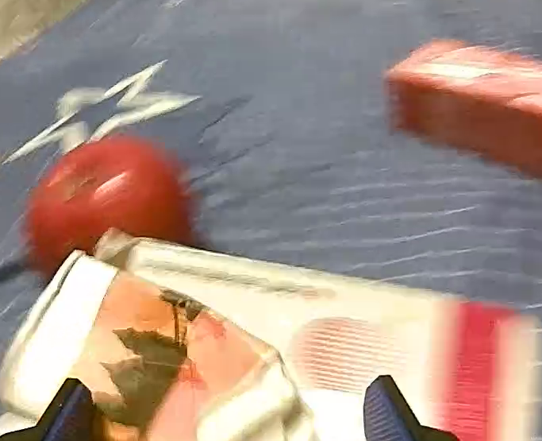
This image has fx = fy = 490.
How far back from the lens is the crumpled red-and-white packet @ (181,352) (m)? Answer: 0.116 m
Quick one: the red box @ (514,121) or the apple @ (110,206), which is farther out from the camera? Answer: the red box
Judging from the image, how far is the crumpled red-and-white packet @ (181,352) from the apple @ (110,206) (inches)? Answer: 3.2 in
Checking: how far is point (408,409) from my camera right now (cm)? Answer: 9.4 cm
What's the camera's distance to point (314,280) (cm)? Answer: 13.7 cm
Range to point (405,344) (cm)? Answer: 12.1 cm
